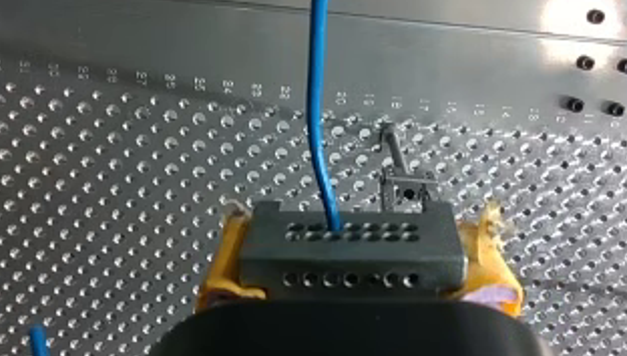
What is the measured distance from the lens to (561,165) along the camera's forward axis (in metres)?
0.444

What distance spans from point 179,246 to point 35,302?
12.9 centimetres

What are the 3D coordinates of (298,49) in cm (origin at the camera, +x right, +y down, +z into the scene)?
(-1.0, -8.9, 42.1)

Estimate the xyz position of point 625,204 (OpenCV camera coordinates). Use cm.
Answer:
(24.0, 2.0, 45.0)

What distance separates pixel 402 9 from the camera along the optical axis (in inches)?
16.11

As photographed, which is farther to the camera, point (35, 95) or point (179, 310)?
point (179, 310)

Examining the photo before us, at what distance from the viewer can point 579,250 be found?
0.465 m

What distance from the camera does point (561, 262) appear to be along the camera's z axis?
46.9 cm

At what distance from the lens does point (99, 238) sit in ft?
1.559

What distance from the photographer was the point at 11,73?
43.4 cm

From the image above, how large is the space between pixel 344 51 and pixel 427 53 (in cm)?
5.7

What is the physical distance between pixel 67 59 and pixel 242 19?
12.4 cm

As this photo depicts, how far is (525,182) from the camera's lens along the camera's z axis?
0.447 metres

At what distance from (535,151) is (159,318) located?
12.84 inches

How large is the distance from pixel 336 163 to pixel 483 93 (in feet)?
0.385

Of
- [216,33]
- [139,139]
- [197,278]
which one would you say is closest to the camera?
[216,33]

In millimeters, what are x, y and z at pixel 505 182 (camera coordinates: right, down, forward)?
(145, 3, 448)

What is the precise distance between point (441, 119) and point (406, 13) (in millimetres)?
79

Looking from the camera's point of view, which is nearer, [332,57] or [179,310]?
[332,57]

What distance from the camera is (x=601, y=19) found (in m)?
0.403

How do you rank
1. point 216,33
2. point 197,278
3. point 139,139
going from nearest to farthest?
point 216,33, point 139,139, point 197,278

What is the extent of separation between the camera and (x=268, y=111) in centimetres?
43.8

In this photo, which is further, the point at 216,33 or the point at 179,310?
the point at 179,310
